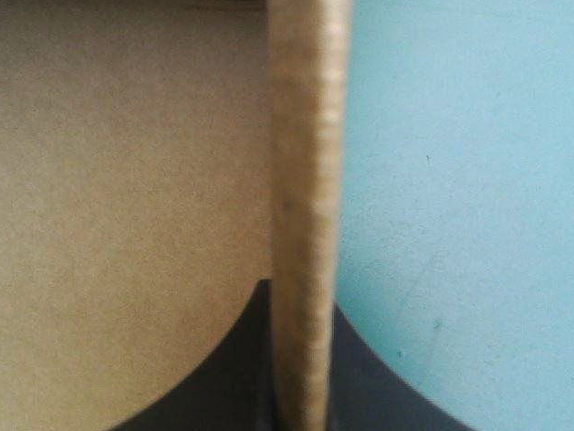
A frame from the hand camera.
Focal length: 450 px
In this image, the depth of the spot at x=572, y=170 is roughly 15 inches.
The distance separating the spot at x=572, y=170 and the spot at x=414, y=324 is roughly 7 inches.
The vector from the spot at x=485, y=347 to the spot at x=389, y=55 has a length of 11 inches.
The depth at the spot at x=352, y=98 is 17 inches.
The actual distance between the spot at x=352, y=98 and the spot at x=522, y=94 is close to 6 inches.
From where the picture was taken, the spot at x=485, y=347 is about 14 inches away.
